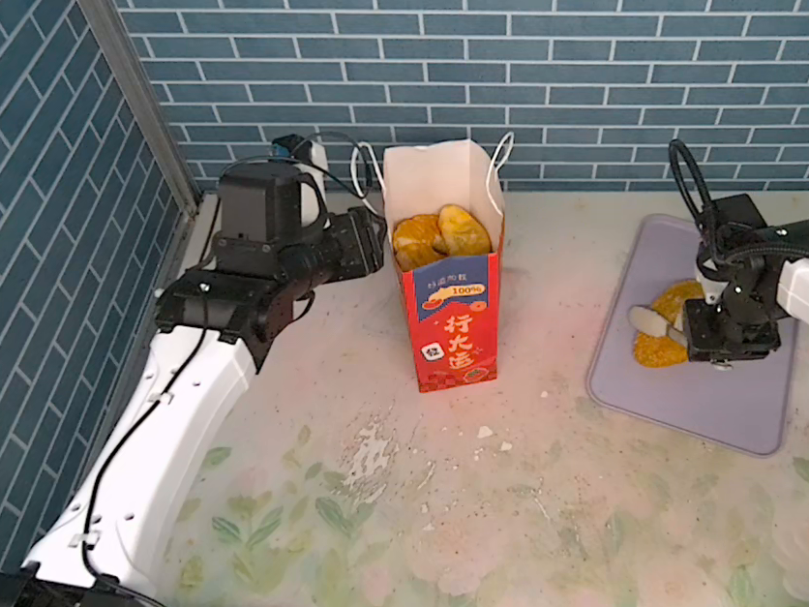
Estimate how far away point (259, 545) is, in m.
0.866
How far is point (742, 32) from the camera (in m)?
1.045
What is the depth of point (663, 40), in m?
1.053
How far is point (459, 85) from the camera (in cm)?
111.0
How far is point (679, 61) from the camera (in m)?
1.077
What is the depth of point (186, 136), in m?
1.197
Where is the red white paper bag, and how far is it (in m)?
(441, 205), 1.028 m
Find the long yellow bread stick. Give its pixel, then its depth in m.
(459, 233), 0.987 m
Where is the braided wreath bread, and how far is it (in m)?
(413, 248), 0.968 m
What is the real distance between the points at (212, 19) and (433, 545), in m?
0.787
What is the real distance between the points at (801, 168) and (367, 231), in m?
0.876
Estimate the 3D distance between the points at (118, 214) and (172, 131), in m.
0.192
